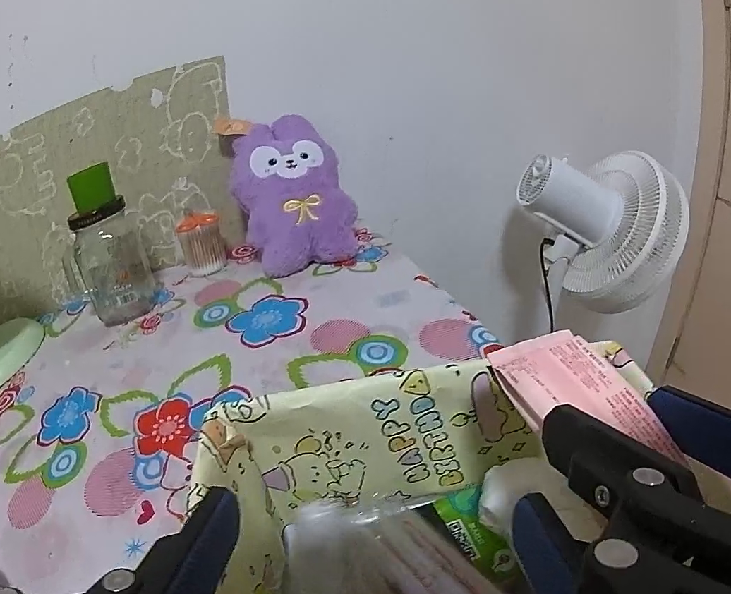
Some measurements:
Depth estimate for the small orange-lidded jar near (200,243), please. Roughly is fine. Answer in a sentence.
In this image, the depth of the small orange-lidded jar near (200,243) is roughly 52 centimetres.
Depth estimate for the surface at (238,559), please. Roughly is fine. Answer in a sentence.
In this image, the depth of the surface at (238,559) is roughly 14 centimetres.
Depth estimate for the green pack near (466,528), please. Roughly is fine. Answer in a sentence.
In this image, the depth of the green pack near (466,528) is roughly 17 centimetres.
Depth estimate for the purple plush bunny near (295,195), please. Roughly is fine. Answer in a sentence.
In this image, the depth of the purple plush bunny near (295,195) is roughly 50 centimetres.
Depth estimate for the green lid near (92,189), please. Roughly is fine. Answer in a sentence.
In this image, the depth of the green lid near (92,189) is roughly 40 centimetres.
